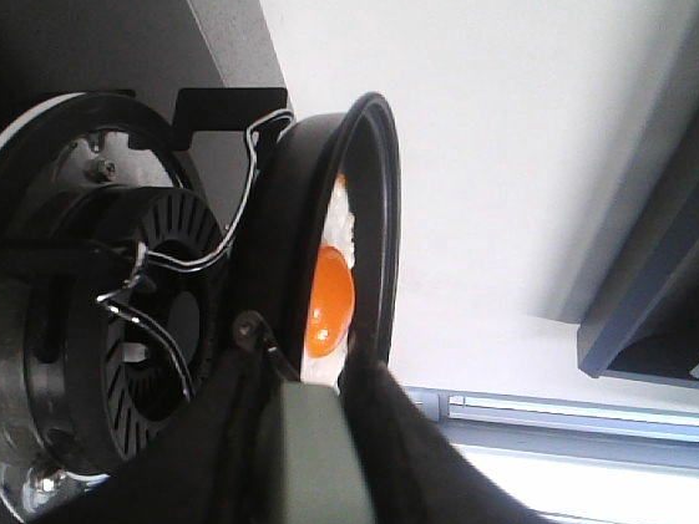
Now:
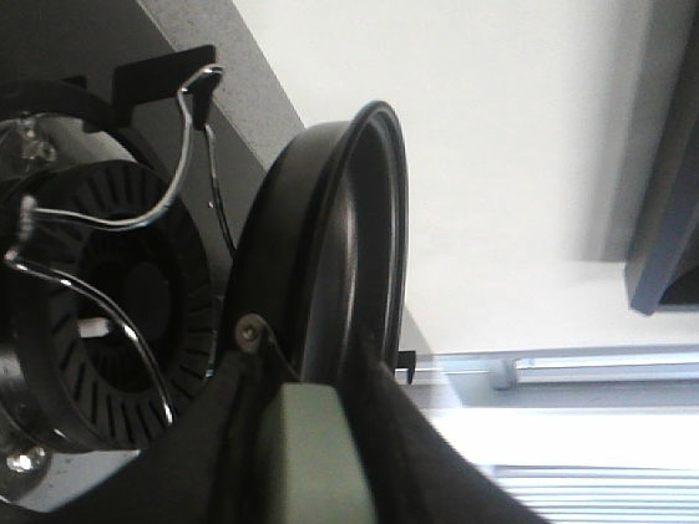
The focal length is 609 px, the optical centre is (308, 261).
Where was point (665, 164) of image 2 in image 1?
[638, 244]
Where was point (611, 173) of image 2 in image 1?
[585, 243]
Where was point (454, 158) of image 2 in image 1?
[444, 207]
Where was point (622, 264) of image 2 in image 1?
[576, 326]
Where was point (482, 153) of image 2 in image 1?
[471, 207]
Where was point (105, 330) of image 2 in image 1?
[143, 356]
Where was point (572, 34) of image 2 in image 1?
[579, 114]
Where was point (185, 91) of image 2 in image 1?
[252, 130]
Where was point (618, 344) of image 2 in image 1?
[556, 397]
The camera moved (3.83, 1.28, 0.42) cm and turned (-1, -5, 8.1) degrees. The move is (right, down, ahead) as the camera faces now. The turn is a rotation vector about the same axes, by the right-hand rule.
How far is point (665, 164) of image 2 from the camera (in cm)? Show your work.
In image 1: (638, 244)
Lens distortion: small
With the camera's turn undone = (638, 244) rotated by (1, 5, -8.1) degrees = (704, 179)
Parallax in x = 704 - 665 = 39 px
Pixels from centre = 704 - 308 = 396 px
Depth = (focal length * move right - pixels from centre * move ahead) / parallax = (609 * 3.83 - 396 * 0.42) / 39 = (2332.47 - 166.32) / 39 = 2166.15 / 39 = 55.5 cm
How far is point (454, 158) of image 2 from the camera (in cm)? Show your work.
In image 1: (444, 207)
Lens distortion: small
With the camera's turn undone = (444, 207) rotated by (1, 5, -8.1) degrees = (491, 172)
Parallax in x = 491 - 454 = 37 px
Pixels from centre = 491 - 308 = 183 px
Depth = (focal length * move right - pixels from centre * move ahead) / parallax = (609 * 3.83 - 183 * 0.42) / 37 = (2332.47 - 76.86) / 37 = 2255.61 / 37 = 61.0 cm
